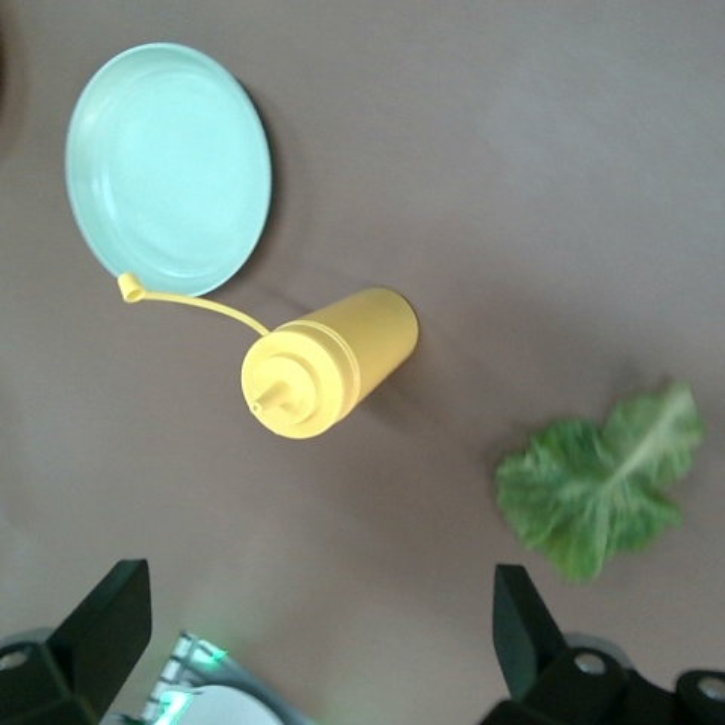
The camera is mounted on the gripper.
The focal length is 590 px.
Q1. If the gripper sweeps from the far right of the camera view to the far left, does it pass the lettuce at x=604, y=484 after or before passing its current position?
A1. before

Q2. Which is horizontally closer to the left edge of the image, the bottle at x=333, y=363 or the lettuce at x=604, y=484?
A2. the bottle

